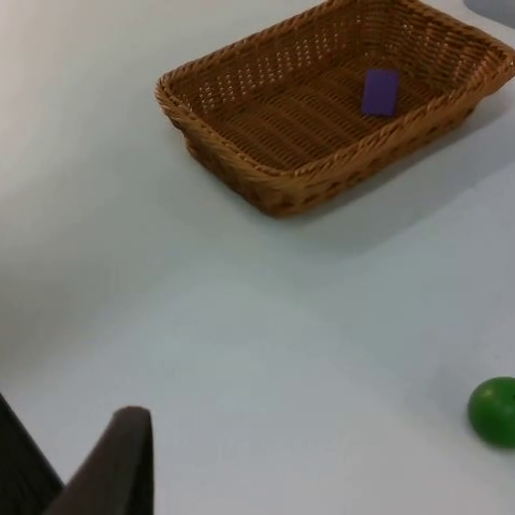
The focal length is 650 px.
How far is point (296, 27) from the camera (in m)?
0.650
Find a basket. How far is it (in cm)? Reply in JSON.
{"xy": [268, 115], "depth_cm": 63.8}
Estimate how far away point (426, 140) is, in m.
0.591
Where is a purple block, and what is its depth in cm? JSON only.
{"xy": [380, 93], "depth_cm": 61.9}
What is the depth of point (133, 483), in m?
0.088
